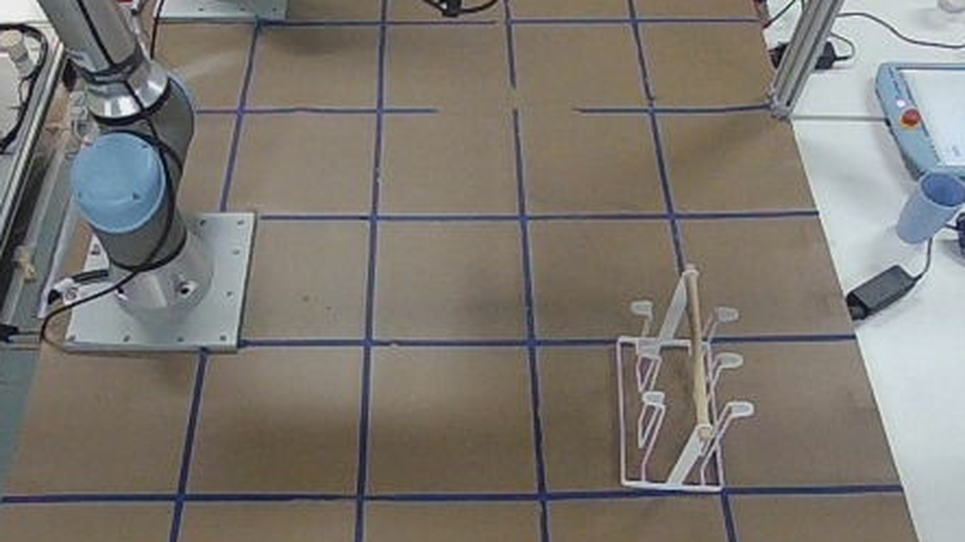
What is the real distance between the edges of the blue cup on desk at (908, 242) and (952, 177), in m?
0.12
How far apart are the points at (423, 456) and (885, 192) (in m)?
0.97
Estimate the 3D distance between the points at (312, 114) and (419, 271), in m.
0.39
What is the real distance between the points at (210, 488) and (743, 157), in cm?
100.8
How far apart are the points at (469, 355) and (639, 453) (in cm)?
27.9
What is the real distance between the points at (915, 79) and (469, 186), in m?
0.91
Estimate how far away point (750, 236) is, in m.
1.27
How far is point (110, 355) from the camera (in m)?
1.18
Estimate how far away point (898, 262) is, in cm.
133.1
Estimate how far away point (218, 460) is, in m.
1.09
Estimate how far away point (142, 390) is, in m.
1.15
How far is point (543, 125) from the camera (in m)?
1.40
